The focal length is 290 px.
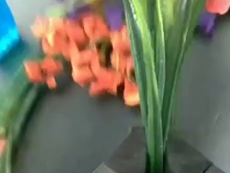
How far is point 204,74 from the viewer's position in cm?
26.4

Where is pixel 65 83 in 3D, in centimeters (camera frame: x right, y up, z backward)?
(-4.9, 0.3, -29.1)

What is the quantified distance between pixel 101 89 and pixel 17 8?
0.568 feet

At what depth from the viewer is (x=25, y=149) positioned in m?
0.269

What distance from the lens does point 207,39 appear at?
279 mm

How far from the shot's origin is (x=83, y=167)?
0.817ft

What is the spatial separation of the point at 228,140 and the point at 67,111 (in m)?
0.146

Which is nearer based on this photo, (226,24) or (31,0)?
(226,24)

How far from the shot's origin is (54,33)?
275 millimetres

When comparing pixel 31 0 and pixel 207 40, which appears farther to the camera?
pixel 31 0

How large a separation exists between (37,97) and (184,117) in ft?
0.475

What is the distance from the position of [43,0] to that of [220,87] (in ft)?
0.760

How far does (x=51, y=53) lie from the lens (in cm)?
28.3

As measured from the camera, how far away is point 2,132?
0.266 m

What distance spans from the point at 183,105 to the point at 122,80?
2.35 inches

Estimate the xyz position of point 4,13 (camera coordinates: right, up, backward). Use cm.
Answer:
(-10.8, 7.1, -28.7)

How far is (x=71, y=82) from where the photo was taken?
0.291 meters

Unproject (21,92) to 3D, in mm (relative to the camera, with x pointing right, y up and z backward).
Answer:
(-89, -5, -279)

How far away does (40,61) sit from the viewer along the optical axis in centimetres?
28.5

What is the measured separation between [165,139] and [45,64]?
21.0 centimetres
